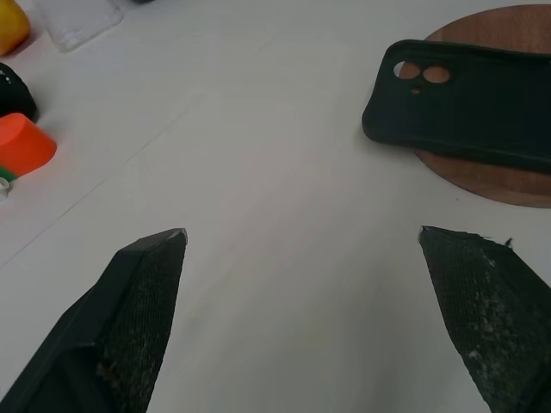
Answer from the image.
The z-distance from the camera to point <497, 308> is 66 mm.
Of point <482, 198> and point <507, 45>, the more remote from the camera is point <507, 45>.
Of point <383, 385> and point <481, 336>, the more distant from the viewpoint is point <383, 385>.
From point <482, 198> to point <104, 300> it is 178 mm.
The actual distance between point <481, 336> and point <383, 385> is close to 53 mm.
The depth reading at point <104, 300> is 62 mm.
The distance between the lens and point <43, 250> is 231 mm.
